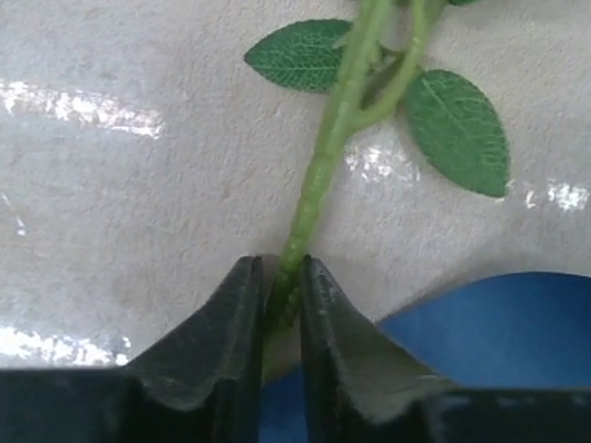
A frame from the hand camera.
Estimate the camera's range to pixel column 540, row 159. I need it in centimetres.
around 15.2 centimeters

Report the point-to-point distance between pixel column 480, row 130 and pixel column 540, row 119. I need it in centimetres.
around 1.7 centimeters

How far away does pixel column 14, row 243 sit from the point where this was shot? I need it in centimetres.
around 15.1 centimeters

